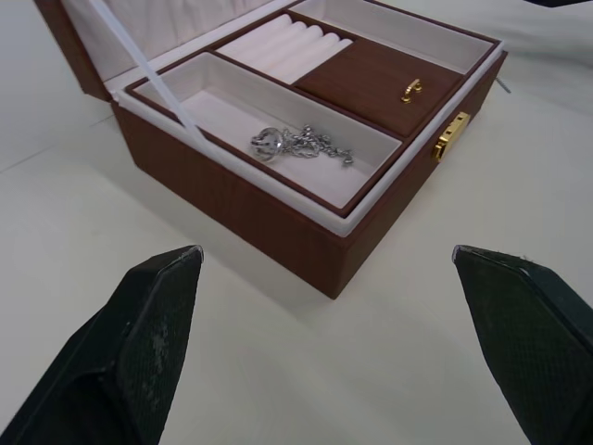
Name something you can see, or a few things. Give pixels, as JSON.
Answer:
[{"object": "silver chain", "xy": [302, 145]}]

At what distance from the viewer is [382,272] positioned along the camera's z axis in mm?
207

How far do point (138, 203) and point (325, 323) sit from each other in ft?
0.469

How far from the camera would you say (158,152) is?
217 mm

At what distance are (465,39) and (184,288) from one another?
0.287 m

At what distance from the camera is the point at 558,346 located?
0.203 feet

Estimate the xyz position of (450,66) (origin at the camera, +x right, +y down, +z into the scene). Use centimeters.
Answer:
(12.2, -12.3, 28.8)

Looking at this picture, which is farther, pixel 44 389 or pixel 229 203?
pixel 229 203

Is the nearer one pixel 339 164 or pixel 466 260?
pixel 466 260

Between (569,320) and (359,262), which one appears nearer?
(569,320)

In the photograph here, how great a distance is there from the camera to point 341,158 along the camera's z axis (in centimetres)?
21.3

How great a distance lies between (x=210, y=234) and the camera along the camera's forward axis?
0.729 ft

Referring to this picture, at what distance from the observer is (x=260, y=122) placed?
234 millimetres

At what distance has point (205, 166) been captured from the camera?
0.632 feet

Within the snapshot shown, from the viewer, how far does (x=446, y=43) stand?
283 millimetres

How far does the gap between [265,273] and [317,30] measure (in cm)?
18.4

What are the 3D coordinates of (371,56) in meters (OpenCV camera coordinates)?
(0.049, -0.110, 0.241)

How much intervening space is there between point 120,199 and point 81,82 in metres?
0.074
